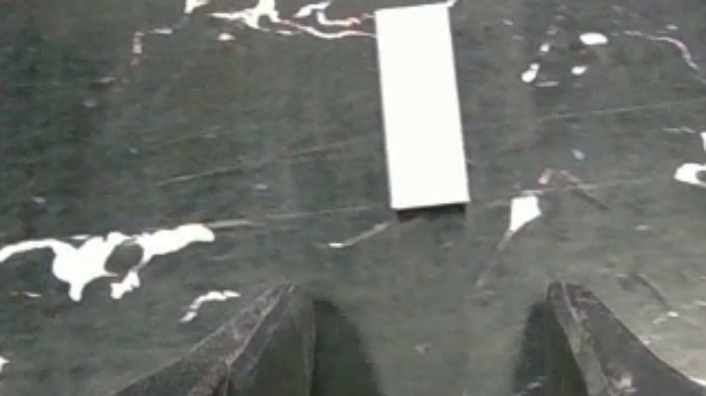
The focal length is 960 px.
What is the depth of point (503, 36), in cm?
17.2
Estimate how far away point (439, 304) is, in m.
0.156
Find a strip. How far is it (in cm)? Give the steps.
Position in the image: (428, 182)
Edges: (384, 110), (459, 103)
Apparent size = √((459 - 384)² + (110 - 103)²) = 75 px
Actual size ≈ 1.2 cm
Distance from the camera = focal length × actual size / apparent size = 960 × 1.2 / 75 = 15.4 cm
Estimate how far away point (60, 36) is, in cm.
17.4
